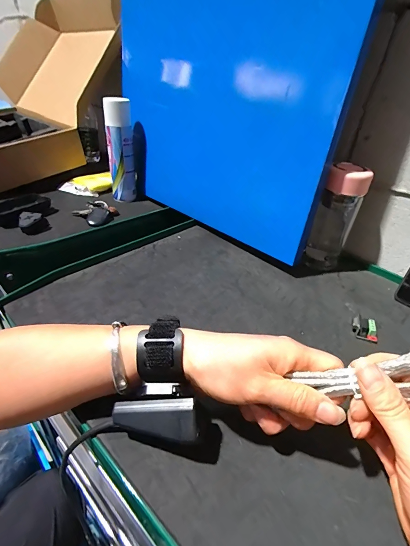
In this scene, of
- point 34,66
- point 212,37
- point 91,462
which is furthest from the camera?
point 34,66

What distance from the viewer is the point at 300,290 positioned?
17.55 inches

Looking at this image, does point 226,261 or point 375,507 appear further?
point 226,261

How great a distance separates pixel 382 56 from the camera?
1.282ft

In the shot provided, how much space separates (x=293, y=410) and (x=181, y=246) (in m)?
0.363

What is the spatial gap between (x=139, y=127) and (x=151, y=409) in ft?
1.932

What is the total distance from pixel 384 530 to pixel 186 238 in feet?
1.474

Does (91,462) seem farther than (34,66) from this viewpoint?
No

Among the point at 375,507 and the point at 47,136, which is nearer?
the point at 375,507

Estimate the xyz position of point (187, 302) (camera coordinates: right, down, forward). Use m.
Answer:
(-0.024, 0.039, 0.398)

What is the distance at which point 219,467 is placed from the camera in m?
0.236

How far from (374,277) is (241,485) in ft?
1.266

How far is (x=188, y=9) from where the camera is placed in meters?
0.696

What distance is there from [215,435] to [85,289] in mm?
256

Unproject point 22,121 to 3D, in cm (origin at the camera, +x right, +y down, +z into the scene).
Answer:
(-54.2, -44.8, 88.7)

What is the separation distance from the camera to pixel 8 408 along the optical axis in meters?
0.234

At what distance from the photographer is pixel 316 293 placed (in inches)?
17.22

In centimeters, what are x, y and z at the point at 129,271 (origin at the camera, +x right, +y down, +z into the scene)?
(-11.4, -0.3, 45.1)

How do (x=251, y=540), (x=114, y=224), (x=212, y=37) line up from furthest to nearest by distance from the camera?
(x=212, y=37) > (x=114, y=224) > (x=251, y=540)

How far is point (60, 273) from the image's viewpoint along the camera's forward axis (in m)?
0.421

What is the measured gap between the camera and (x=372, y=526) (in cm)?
21.4

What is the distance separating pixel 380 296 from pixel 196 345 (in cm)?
35.1

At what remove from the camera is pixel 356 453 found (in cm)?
25.6
